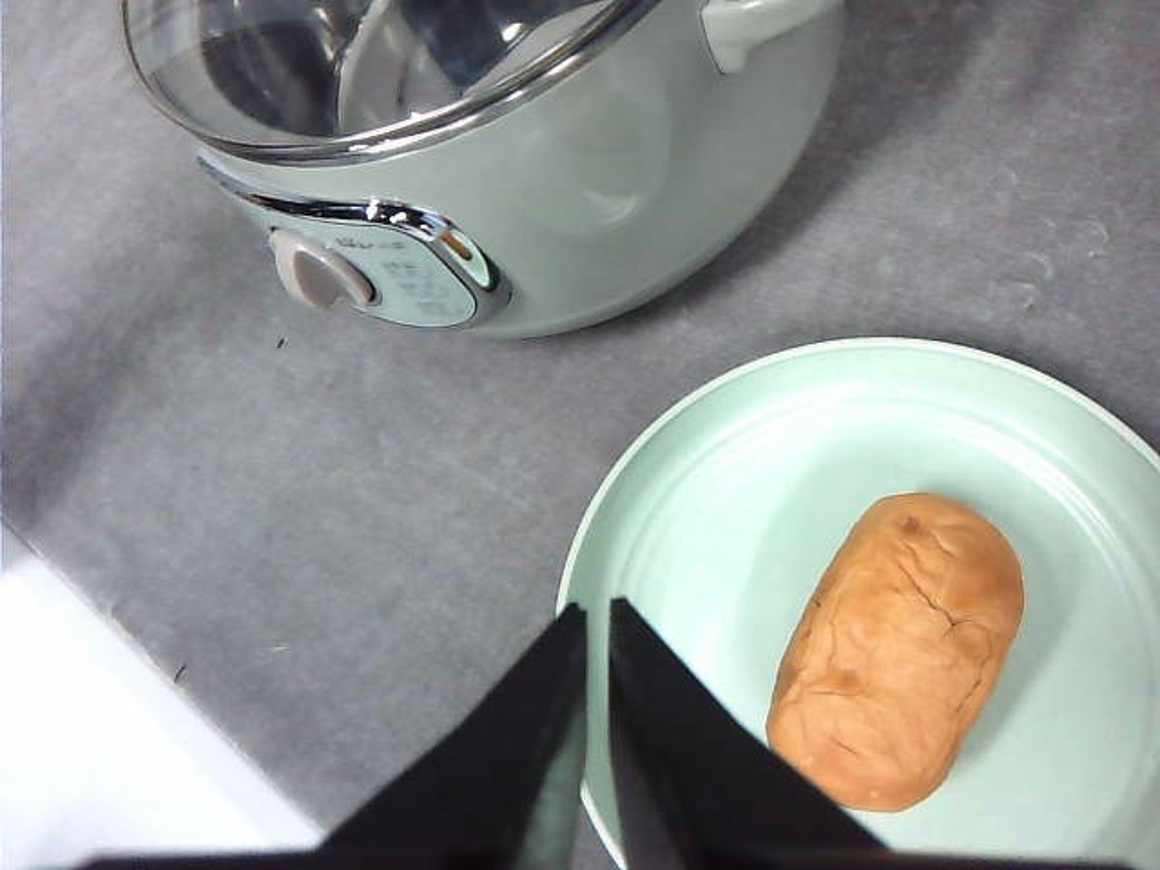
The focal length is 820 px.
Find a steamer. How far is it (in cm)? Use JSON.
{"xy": [599, 182], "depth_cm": 25.3}
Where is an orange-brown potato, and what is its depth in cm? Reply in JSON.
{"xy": [901, 646], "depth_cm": 21.7}
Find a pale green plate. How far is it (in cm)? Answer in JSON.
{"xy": [725, 510], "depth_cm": 29.6}
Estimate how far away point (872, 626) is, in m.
0.220
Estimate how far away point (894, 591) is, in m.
0.221
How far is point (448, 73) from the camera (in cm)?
39.0
